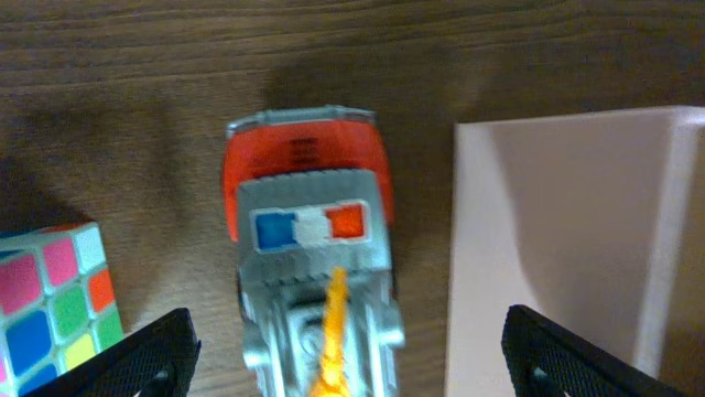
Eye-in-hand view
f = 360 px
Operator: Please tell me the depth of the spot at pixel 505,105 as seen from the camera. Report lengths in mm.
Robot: Looks like 171 millimetres.
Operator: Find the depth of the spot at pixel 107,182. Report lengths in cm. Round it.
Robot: It's about 16 centimetres away.
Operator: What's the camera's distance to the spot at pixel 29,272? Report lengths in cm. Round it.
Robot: Roughly 12 centimetres.
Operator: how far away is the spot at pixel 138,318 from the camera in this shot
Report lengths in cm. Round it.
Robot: Somewhere near 17 centimetres.
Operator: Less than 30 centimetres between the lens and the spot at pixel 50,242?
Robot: yes
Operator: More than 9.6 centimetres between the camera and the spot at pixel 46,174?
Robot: yes
